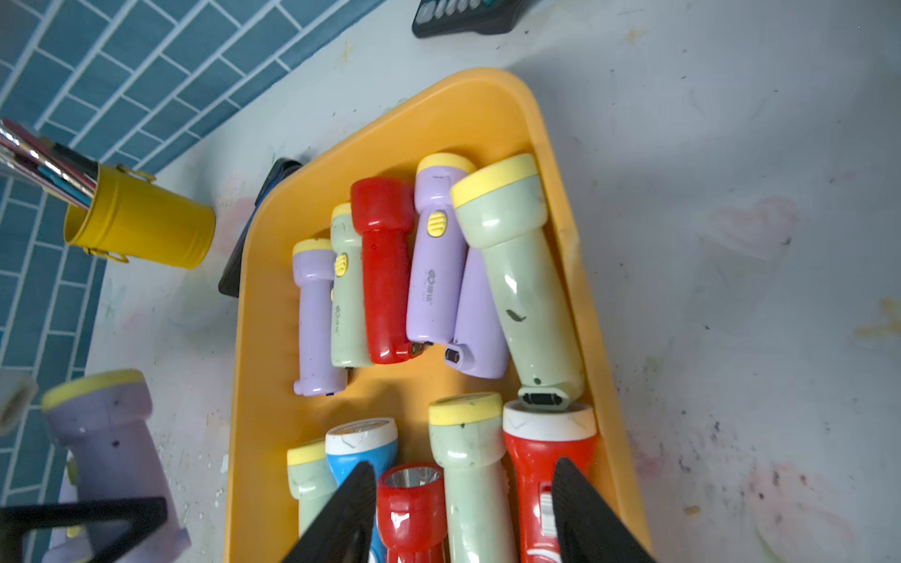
**Question:** Move the end effector until it points at the red flashlight near <411, 514> — how far in each direction, sideways and vertical?
a. left: 2.5 centimetres; up: 9.7 centimetres
b. left: 2.5 centimetres; down: 9.7 centimetres
c. right: 2.5 centimetres; down: 9.7 centimetres
d. right: 2.5 centimetres; up: 9.7 centimetres
**Answer:** b. left: 2.5 centimetres; down: 9.7 centimetres

**Question:** Where's the blue flashlight near <364, 440> relative to the claw, left or right?
a. right
b. left
**Answer:** b. left

**Question:** camera to the red flashlight near <411, 514> distance pls
a. 17.8 centimetres
b. 76.1 centimetres
c. 46.9 centimetres
d. 28.9 centimetres
**Answer:** a. 17.8 centimetres

**Question:** How far ahead, along the approach direction, is the blue flashlight near <364, 440> from the gripper fingers?
a. 4.5 centimetres
b. 14.7 centimetres
c. 26.5 centimetres
d. 8.2 centimetres
**Answer:** d. 8.2 centimetres

